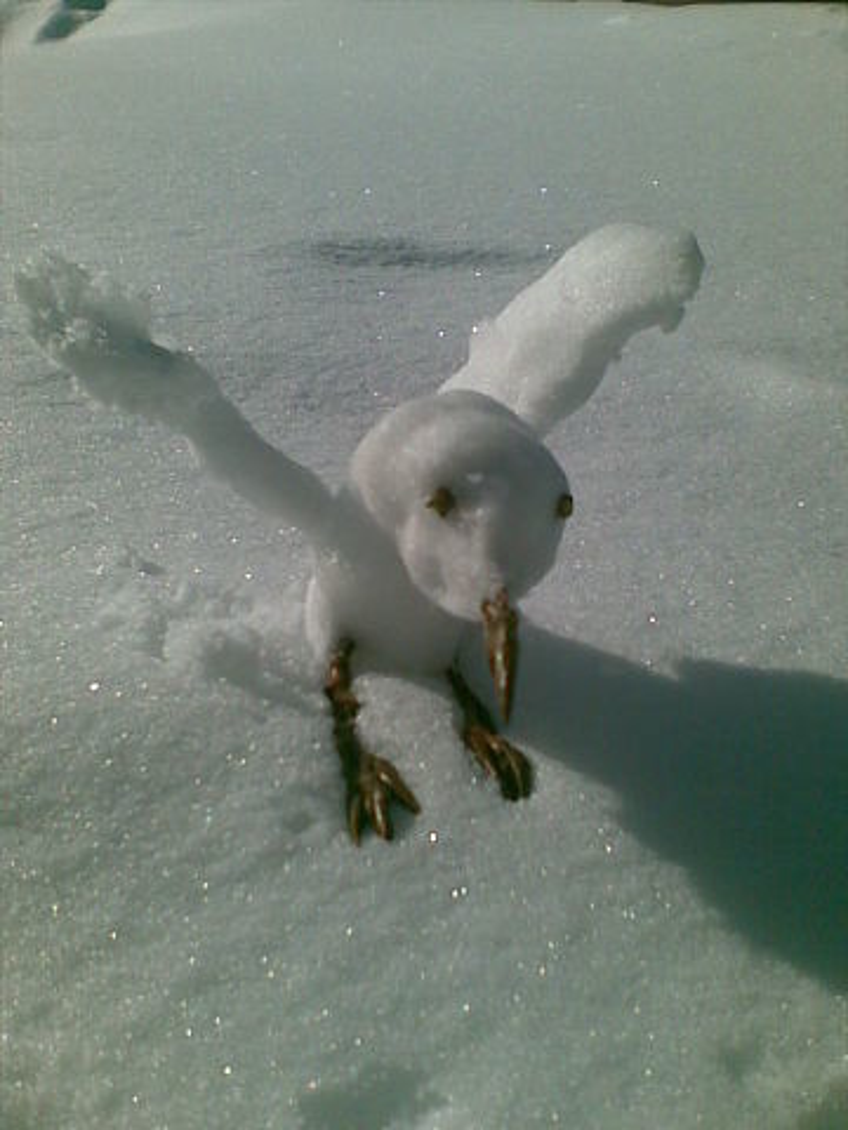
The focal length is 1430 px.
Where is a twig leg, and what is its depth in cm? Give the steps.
Pixel: (359, 759)
Edges: (333, 653), (385, 839)
Apparent size = sqrt((385 - 333)**2 + (839 - 653)**2) = 193 px
Actual size ~ 8.0 cm
Depth = focal length * actual size / apparent size = 1430 * 8.0 / 193 = 59.3 cm
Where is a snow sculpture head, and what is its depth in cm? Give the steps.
Pixel: (467, 509)
Edges: (422, 401), (507, 714)
Apparent size = sqrt((507 - 422)**2 + (714 - 401)**2) = 324 px
Actual size ~ 13.0 cm
Depth = focal length * actual size / apparent size = 1430 * 13.0 / 324 = 57.4 cm
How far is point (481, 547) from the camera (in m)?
0.56
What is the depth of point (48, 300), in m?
0.61
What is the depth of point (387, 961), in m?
0.55
